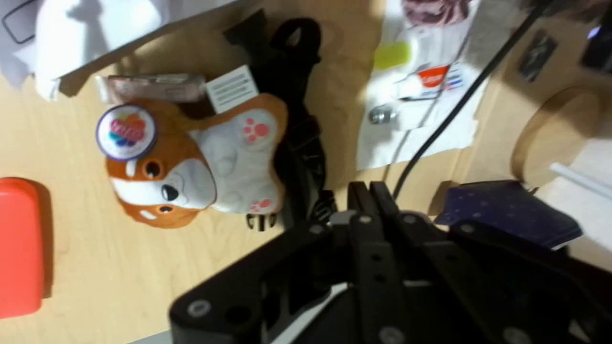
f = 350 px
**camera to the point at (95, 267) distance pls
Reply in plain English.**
Depth: 0.308 m.

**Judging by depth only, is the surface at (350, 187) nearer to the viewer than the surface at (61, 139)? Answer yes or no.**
Yes.

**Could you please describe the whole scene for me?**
A light wooden surface is seen from above, with a brown and white dog-shaped toy lying near some black straps. A red object sits at the left edge, and various small items and papers are spread towards the right. Dark mechanical parts, probably the gripper's, fill much of the lower part of the view.

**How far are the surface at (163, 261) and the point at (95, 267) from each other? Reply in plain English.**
About 0.056 m.

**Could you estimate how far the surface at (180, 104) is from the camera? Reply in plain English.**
Roughly 0.259 m from the viewpoint.

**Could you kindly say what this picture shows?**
It shows a cluttered wooden surface with a toy-like dog, black straps, a red object and assorted small items, viewed past a dark gripper.

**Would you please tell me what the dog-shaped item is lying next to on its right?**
It is lying next to a bundle of black straps.

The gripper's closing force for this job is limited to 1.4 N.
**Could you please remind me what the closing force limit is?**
It is 1.4 N.

